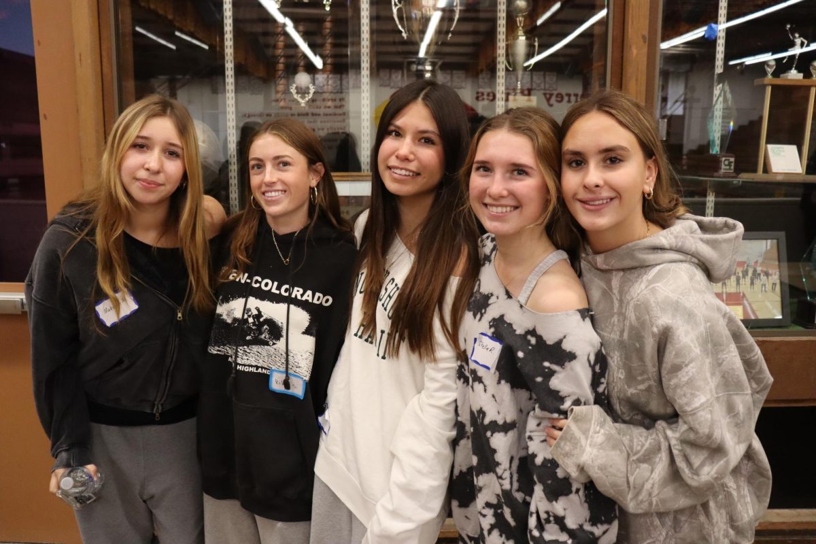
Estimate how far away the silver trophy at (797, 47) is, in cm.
260.7
